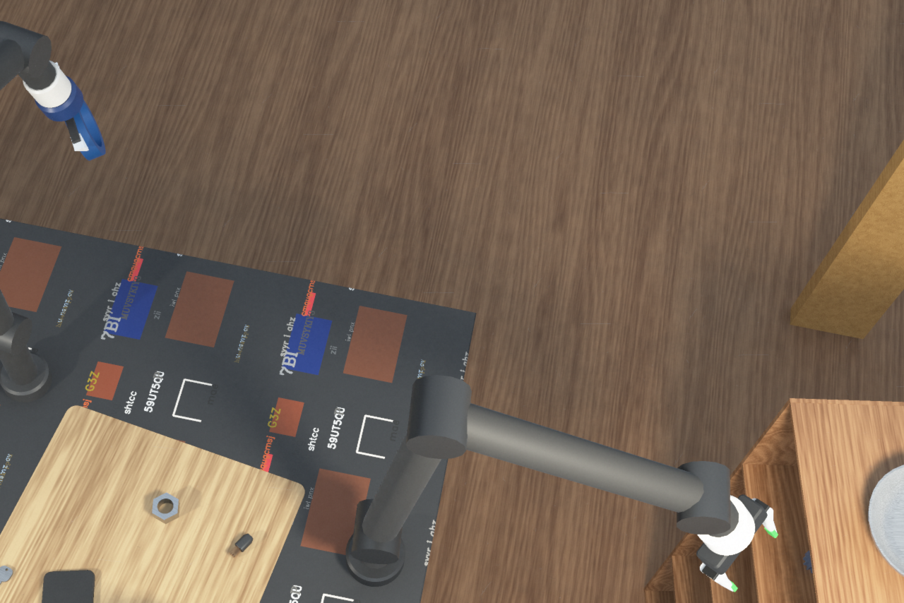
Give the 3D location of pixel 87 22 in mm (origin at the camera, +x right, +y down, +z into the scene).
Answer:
(-980, -752, 3448)

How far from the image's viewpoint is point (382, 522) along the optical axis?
1.753 metres

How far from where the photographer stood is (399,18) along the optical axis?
3.546 m

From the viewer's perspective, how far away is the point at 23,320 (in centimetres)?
189.2

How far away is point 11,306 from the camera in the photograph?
213.1 cm

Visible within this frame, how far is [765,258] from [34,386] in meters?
1.933

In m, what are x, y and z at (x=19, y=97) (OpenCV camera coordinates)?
(-1.119, -0.529, 3.314)

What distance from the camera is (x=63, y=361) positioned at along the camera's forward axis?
6.860 ft

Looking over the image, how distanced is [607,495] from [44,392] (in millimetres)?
1367

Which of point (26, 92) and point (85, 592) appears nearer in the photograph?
point (85, 592)

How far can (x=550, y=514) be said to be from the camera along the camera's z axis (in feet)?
9.490

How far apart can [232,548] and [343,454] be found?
0.232 m

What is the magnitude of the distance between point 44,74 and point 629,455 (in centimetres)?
94.3

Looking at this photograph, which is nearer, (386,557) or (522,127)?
(386,557)

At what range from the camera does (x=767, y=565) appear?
207.0 centimetres

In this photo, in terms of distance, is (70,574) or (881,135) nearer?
(70,574)

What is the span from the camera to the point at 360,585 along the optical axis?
1956 mm
